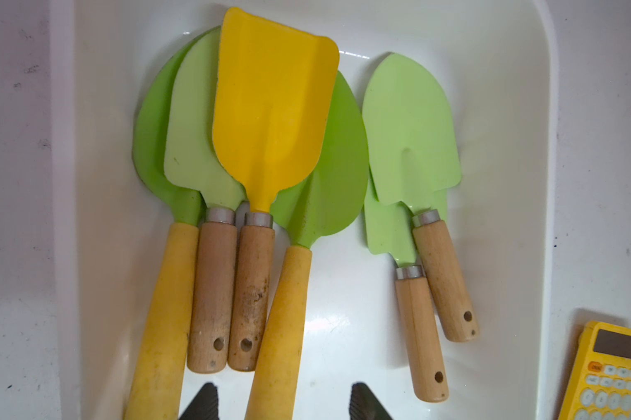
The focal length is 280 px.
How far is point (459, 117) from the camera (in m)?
0.21
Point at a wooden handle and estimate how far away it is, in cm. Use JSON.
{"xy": [415, 307], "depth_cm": 19.4}
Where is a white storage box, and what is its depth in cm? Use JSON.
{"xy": [484, 45], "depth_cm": 17.8}
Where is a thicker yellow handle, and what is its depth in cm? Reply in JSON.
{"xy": [272, 398], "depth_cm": 14.4}
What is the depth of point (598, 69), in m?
0.26
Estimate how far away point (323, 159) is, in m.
0.18
